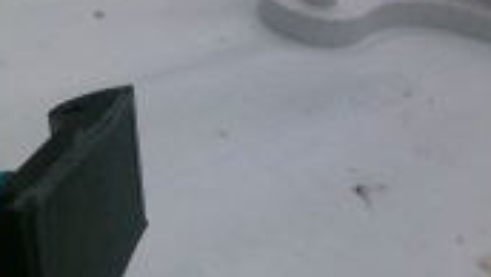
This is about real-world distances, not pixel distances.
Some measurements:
Let me check the distance from point x=284, y=115 to point x=87, y=275.
7 inches
I wonder if point x=364, y=192 is further away from the camera than point x=352, y=78.
no
Which is the more distant of point x=284, y=115 and point x=332, y=1?
point x=332, y=1
